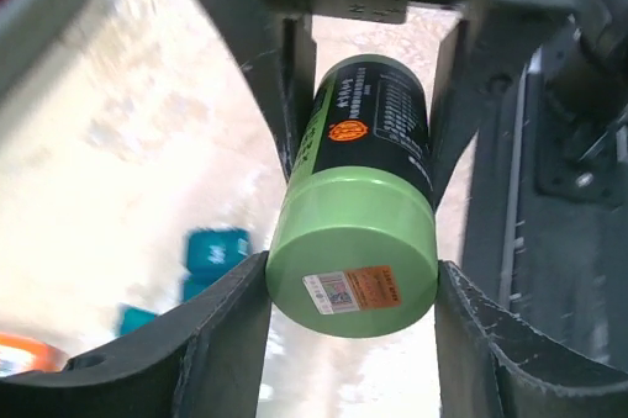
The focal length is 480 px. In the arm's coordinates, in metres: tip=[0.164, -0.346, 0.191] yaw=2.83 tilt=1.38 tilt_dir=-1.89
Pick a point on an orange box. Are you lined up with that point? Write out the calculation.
Orange box: at (5, 355)
Going straight down, the gripper lands at: (352, 269)
Gap right in the picture ≈ -0.188 m
Gap up in the picture ≈ 0.000 m
Picture right, in the arm's axes = (cos(yaw), sin(yaw)) = (cos(2.83), sin(2.83)) = (-0.952, 0.307)
Picture up, in the arm's axes = (-sin(yaw), cos(yaw)) = (-0.307, -0.952)
Move = gap right · picture right + gap up · picture up = -0.188 · (-0.952, 0.307) + 0.000 · (-0.307, -0.952) = (0.179, -0.058) m
Goal = tip + move = (0.164, -0.346) + (0.179, -0.058) = (0.343, -0.404) m
Length of the move = √(0.179² + (-0.058)²) = 0.188 m
Lined up (within 0.02 m)? 0.188 ≥ 0.02, so no
